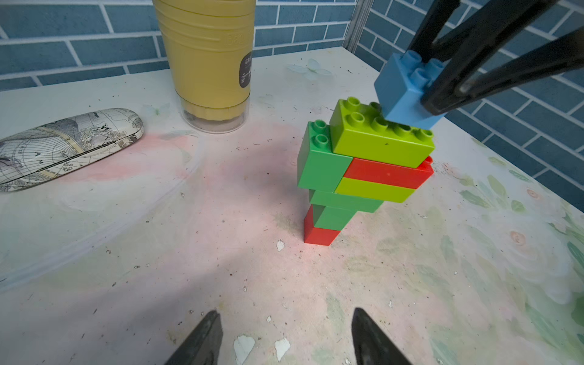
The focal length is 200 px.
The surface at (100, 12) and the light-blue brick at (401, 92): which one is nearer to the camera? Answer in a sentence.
Of the two, the surface at (100, 12) and the light-blue brick at (401, 92), the one nearest the camera is the light-blue brick at (401, 92).
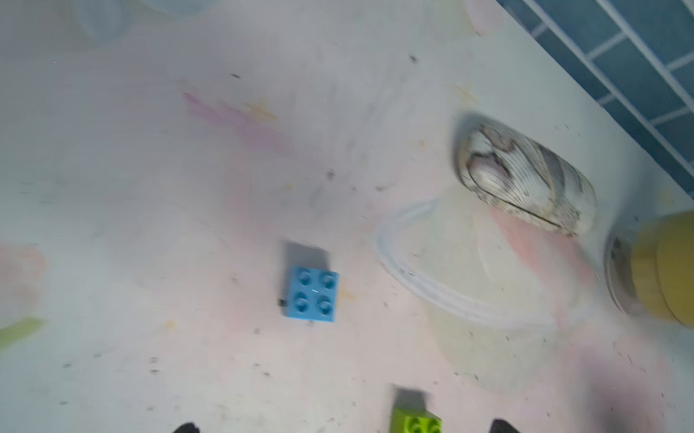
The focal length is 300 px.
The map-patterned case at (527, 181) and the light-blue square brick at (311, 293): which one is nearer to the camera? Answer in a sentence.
Of the two, the map-patterned case at (527, 181) and the light-blue square brick at (311, 293), the one nearest the camera is the light-blue square brick.
